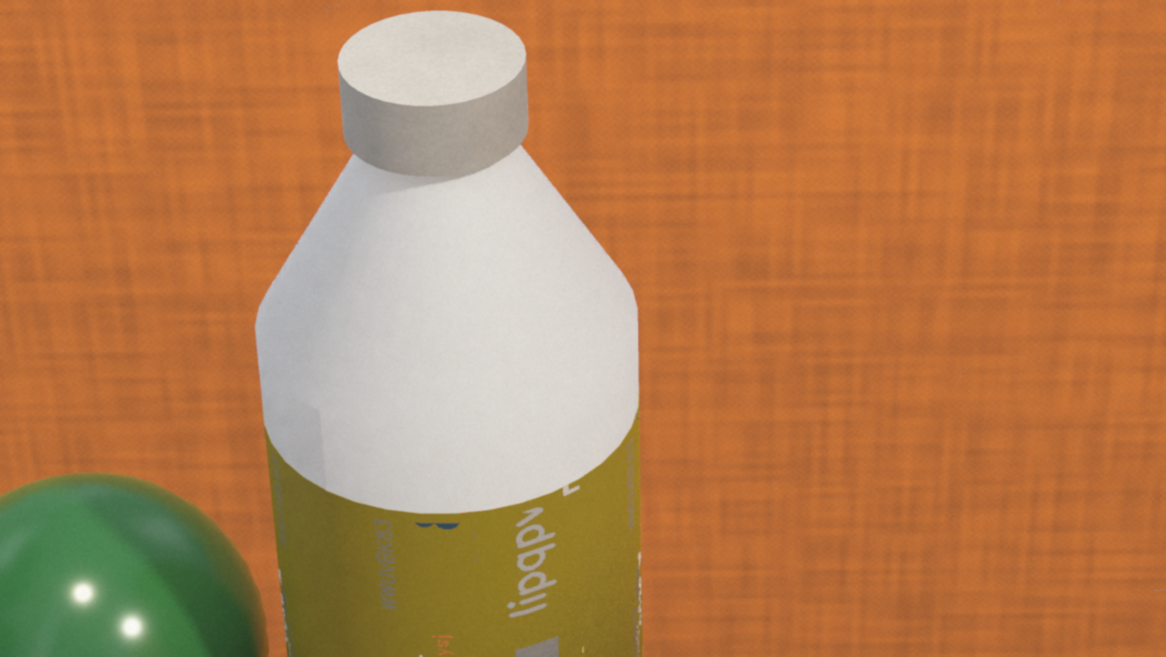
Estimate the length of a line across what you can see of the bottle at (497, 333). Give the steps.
Real size: about 6.3 cm
Edges: (256, 337), (637, 332)
Size in the image = sqrt((637 - 256)^2 + (337 - 332)^2) = 381 px
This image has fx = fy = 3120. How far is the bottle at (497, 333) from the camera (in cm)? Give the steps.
Distance from the camera = focal length * real size / size in the image = 3120 * 6.3 / 381 = 51.6 cm
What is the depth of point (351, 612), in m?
0.528
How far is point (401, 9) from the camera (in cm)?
85.4
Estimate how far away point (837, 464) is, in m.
0.943
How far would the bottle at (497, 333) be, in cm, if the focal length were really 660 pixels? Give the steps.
Distance from the camera = focal length * real size / size in the image = 660 * 6.3 / 381 = 10.9 cm
